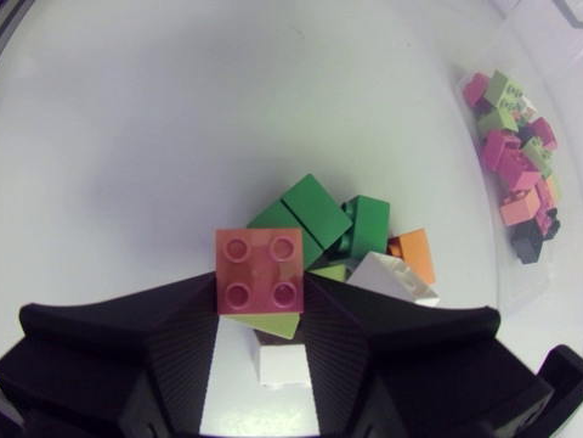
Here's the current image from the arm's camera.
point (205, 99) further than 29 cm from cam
No
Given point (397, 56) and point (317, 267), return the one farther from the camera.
Point (397, 56)
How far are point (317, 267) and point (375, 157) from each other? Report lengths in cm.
About 9.3 cm
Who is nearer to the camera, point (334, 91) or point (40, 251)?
Point (40, 251)
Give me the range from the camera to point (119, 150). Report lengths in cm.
About 14.0 cm
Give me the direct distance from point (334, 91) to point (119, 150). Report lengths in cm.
About 15.0 cm
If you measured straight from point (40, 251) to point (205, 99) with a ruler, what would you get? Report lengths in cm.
About 14.5 cm
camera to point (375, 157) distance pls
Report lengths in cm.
About 17.8 cm
